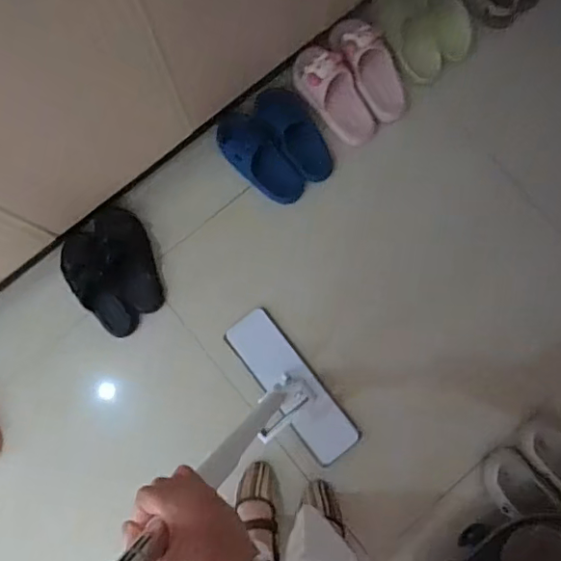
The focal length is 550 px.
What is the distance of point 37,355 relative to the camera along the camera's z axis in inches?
46.99

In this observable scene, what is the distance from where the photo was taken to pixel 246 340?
1217 mm

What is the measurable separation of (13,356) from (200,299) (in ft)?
1.37

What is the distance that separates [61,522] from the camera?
1187 mm

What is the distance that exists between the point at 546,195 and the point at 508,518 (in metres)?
0.73

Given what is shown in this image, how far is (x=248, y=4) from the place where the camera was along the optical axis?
109.4 centimetres

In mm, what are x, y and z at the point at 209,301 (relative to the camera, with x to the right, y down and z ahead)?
(-158, 46, 1232)

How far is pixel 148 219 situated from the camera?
1.22 m

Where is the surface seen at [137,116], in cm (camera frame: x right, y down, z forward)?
(-28.8, -33.0, 110.8)

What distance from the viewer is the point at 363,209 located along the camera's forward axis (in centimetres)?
127.2

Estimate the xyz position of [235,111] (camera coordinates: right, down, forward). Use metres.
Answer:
(-0.100, -0.376, 1.224)

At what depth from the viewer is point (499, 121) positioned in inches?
52.09

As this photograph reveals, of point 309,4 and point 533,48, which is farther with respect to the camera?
point 533,48

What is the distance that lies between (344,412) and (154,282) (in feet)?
1.65

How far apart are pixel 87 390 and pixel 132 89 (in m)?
0.64

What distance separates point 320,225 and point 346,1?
1.582 ft

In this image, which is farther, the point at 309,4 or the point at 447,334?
the point at 447,334

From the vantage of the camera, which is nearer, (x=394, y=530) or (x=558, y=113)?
(x=394, y=530)

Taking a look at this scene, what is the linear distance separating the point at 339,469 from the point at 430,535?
230 millimetres

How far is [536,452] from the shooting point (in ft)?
3.77

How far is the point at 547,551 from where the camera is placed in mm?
1066
